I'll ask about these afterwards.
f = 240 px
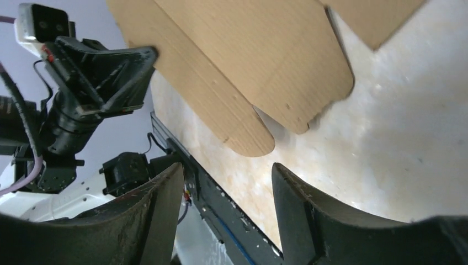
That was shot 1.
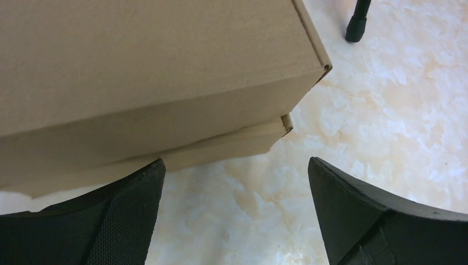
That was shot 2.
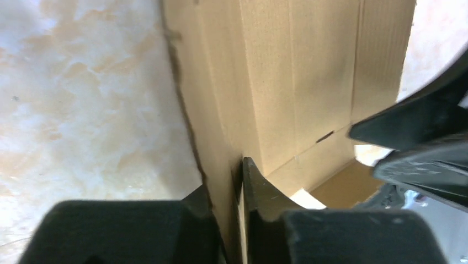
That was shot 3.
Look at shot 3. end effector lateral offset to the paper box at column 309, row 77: 7 centimeters to the right
